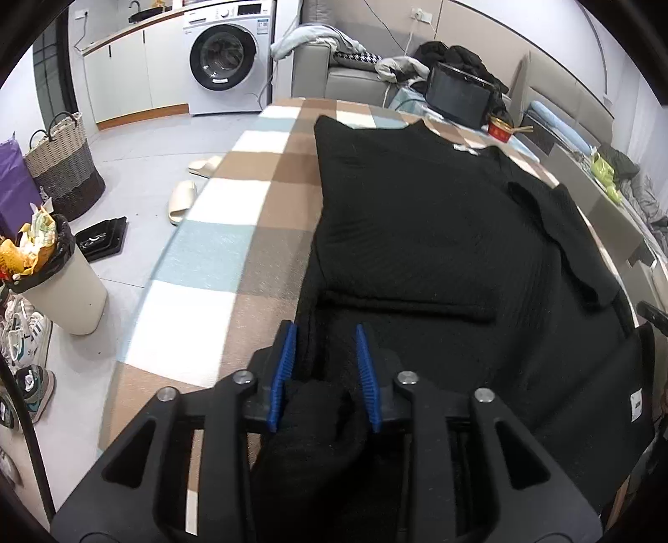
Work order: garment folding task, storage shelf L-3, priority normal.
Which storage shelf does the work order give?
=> Shelf L-3
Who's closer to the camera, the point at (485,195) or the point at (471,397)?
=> the point at (471,397)
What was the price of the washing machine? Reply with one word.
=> Unknown
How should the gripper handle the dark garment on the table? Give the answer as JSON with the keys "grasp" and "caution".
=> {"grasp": "pinch the fabric gently at an edge or fold", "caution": "move slowly so it does not snag or drag the tablecloth along"}
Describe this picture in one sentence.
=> A two-jawed gripper with blue pads reaches toward a black garment lying on a table with a checked cloth, in a room with a washing machine, a bin, a woven basket and shoes on the floor.
